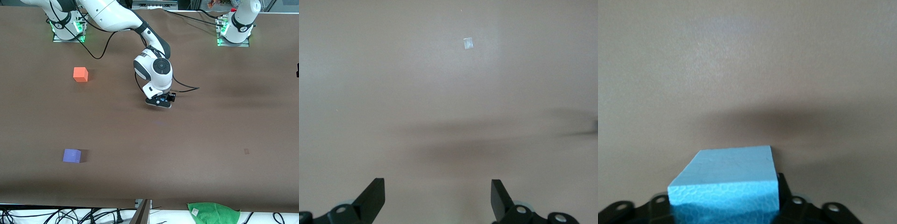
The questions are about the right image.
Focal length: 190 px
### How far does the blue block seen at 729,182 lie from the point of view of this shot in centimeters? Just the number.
10.3

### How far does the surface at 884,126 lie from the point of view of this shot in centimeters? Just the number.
15.0

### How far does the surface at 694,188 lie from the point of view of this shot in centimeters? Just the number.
10.3

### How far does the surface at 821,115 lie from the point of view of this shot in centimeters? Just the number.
15.1

